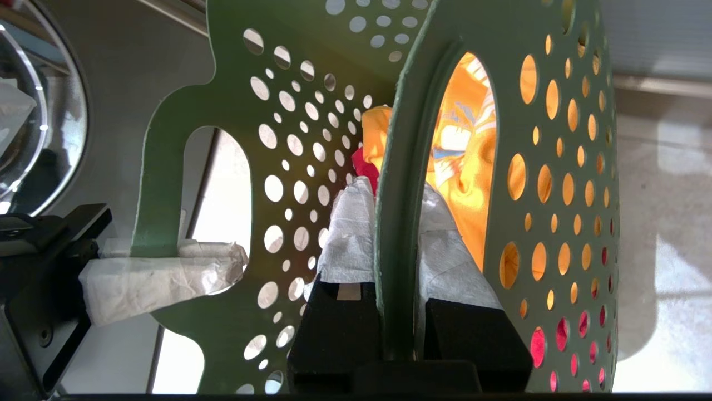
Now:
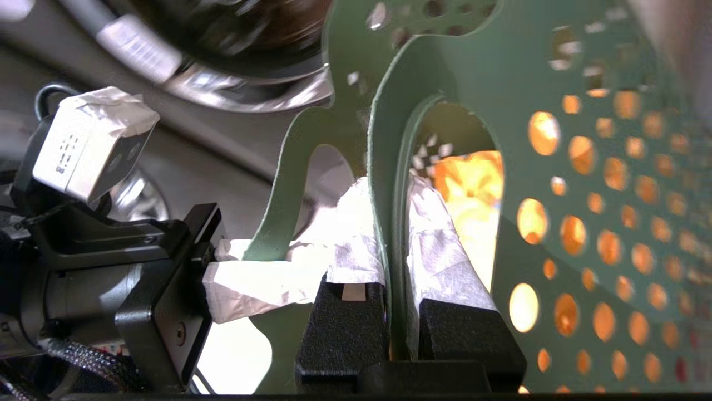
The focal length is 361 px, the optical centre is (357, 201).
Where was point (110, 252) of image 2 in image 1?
out of view
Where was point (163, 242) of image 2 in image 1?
moved
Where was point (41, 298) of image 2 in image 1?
out of view
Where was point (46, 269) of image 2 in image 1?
out of view
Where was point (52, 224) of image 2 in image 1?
out of view
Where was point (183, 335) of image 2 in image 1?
moved
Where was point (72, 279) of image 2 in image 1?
out of view
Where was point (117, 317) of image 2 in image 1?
out of view
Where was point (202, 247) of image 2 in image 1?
moved
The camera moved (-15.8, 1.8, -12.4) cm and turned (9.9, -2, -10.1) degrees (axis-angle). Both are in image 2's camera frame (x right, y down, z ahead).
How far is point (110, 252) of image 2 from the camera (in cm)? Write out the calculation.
In image 1: out of view, so can't triangulate
Estimated depth ≈ 16.5 cm
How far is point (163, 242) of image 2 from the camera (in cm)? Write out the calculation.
In image 1: it moved, so can't triangulate
Estimated depth ≈ 17.2 cm
